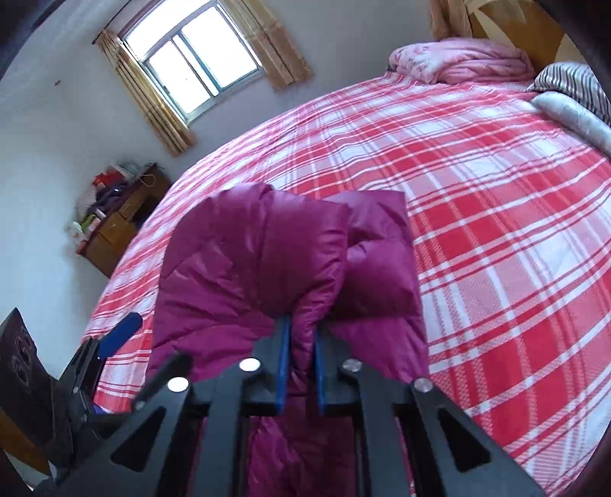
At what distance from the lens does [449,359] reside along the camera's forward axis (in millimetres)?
132

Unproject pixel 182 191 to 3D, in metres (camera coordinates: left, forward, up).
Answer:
(0.524, 0.941, 0.315)

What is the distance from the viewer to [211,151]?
2076 mm

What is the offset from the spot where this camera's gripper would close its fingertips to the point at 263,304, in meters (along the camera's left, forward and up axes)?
(0.022, 0.007, 0.011)

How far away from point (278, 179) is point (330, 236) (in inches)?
14.77

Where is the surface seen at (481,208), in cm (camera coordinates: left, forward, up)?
(-19.8, 19.2, 5.6)

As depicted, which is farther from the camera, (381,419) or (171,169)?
(171,169)

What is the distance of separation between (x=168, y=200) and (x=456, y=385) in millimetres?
1225

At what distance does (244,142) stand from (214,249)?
1027 millimetres

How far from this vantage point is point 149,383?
0.105 m

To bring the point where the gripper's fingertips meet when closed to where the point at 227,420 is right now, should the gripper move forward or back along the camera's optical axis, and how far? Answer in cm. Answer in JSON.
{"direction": "back", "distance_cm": 7.7}

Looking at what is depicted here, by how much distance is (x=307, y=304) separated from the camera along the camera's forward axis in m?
0.116

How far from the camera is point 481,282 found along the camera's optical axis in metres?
0.151

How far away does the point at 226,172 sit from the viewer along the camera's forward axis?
2.379 ft

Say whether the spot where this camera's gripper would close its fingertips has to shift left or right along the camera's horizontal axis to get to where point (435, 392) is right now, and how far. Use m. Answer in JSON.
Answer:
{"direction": "right", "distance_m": 0.045}

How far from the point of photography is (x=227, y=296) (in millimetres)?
146

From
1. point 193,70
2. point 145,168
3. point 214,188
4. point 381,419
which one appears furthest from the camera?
point 145,168

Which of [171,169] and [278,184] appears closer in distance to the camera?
[278,184]

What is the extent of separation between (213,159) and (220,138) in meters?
1.168

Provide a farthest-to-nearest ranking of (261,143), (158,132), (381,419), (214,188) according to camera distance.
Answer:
(158,132) > (261,143) > (214,188) > (381,419)

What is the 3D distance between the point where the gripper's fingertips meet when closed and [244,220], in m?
0.072

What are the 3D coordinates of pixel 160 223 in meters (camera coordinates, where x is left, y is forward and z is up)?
(0.516, 0.769, 0.139)

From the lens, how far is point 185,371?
0.125 metres

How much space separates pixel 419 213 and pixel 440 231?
0.121ft

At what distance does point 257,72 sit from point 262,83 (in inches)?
4.77

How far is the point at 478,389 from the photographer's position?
106 millimetres
